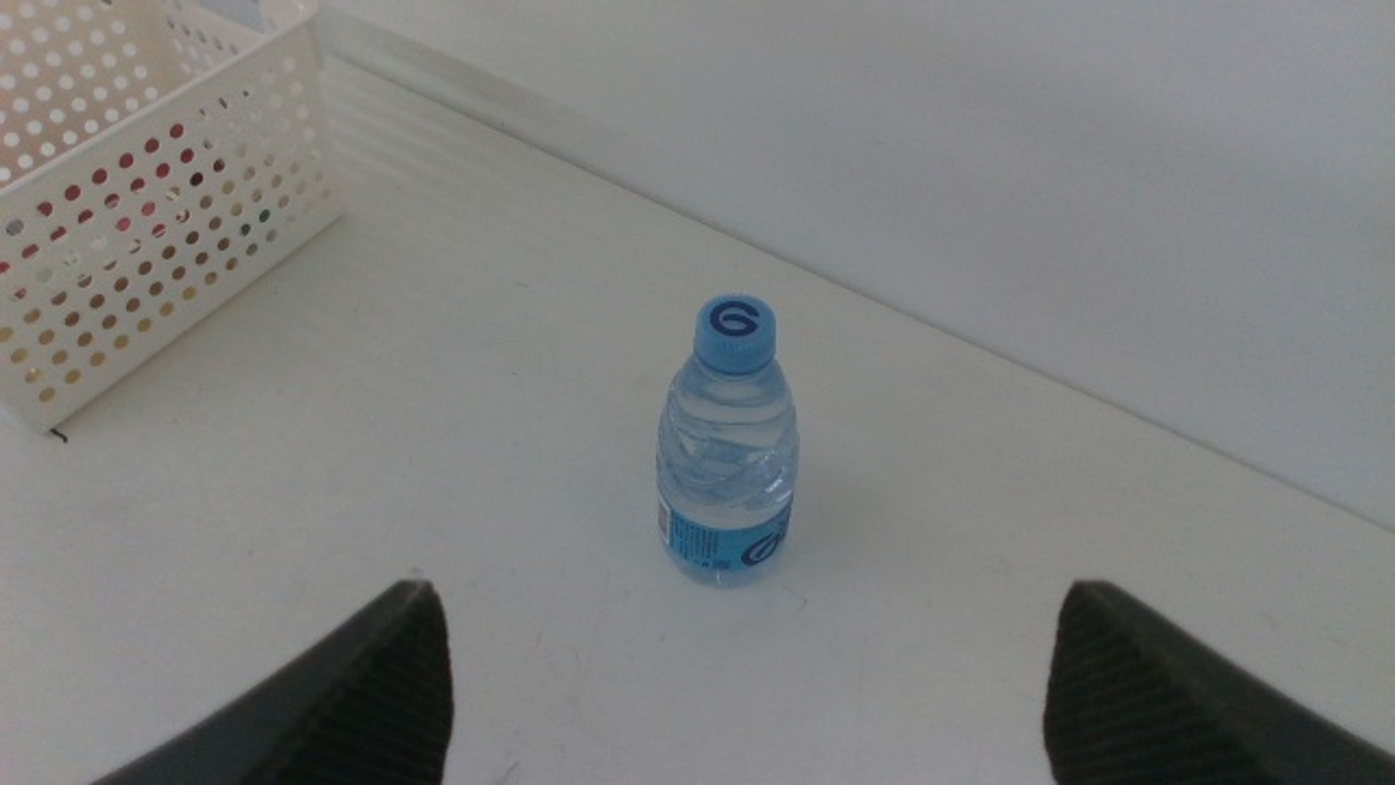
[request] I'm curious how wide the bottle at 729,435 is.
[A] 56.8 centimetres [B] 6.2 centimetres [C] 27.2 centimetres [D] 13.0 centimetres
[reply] [B] 6.2 centimetres
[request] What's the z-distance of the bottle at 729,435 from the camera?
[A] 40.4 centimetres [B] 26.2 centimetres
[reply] [A] 40.4 centimetres
